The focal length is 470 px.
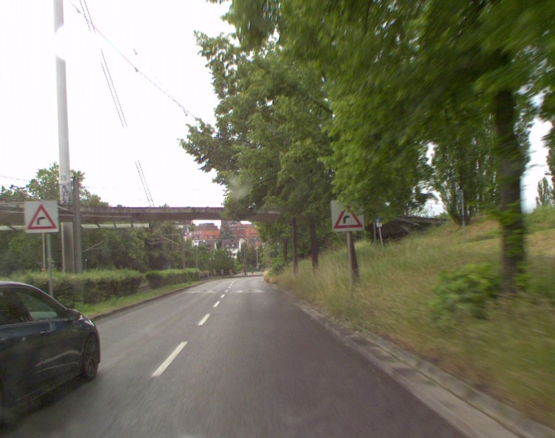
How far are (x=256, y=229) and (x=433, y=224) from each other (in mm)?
14847

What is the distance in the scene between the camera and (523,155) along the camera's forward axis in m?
6.80

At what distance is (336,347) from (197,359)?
2539 mm

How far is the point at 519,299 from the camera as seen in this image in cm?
586

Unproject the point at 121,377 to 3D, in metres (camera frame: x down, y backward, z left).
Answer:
(2.21, -6.37, 2.23)

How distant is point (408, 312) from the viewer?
7.34 metres

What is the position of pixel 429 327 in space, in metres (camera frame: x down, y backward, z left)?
(1.44, -6.30, -2.00)

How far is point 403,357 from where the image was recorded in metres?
6.59

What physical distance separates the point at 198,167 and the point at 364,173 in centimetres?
1144

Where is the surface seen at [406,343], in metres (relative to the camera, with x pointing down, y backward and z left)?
(1.85, -7.04, -1.92)

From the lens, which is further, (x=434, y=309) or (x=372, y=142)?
(x=372, y=142)

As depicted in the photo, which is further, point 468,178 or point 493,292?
point 468,178

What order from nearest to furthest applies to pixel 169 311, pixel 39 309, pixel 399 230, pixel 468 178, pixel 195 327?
pixel 39 309, pixel 195 327, pixel 169 311, pixel 468 178, pixel 399 230

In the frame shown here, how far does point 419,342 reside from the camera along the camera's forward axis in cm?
643

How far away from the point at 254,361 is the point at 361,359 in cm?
165

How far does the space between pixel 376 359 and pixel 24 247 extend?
69388mm

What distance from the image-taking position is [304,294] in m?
19.2

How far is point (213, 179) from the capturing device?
77.2 feet

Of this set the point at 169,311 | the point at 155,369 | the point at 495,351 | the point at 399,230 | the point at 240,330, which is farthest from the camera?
the point at 399,230

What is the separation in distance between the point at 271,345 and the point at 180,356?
1766 mm

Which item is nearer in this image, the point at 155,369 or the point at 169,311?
the point at 155,369

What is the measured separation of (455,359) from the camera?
5531 mm

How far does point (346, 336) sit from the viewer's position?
9129 mm
